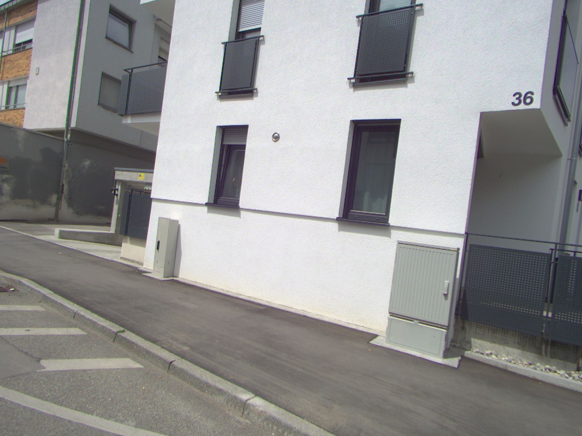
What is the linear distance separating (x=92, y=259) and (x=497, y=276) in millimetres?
8403

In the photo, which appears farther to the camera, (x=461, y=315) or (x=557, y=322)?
(x=461, y=315)

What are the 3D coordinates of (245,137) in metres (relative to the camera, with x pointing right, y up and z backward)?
(-0.92, 1.54, -7.19)

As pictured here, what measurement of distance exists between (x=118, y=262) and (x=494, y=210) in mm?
8312

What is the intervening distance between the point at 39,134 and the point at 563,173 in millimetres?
16290

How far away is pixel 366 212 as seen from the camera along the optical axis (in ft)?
19.9

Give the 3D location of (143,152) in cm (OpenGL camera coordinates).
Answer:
(-738, 314, -1774)

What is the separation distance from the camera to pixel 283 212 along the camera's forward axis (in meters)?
6.44

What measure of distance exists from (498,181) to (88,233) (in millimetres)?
11740

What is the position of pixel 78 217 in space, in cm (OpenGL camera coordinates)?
(-919, 1, -1516)

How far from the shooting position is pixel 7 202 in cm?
1287

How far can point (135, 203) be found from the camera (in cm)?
864

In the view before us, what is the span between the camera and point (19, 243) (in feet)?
30.8

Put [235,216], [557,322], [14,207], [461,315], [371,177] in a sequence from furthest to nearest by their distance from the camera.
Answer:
1. [14,207]
2. [235,216]
3. [371,177]
4. [461,315]
5. [557,322]

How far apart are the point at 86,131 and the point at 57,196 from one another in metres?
2.84

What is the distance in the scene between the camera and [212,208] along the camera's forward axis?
7.28m

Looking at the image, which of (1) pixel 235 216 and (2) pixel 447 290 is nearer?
(2) pixel 447 290

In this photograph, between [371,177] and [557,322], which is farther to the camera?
[371,177]

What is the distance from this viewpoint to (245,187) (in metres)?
6.90

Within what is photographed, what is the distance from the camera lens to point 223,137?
7429 mm

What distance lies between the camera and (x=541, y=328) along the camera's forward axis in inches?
178

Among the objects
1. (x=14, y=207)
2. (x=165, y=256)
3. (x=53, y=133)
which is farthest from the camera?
(x=53, y=133)

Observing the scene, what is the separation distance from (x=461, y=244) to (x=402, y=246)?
0.85m
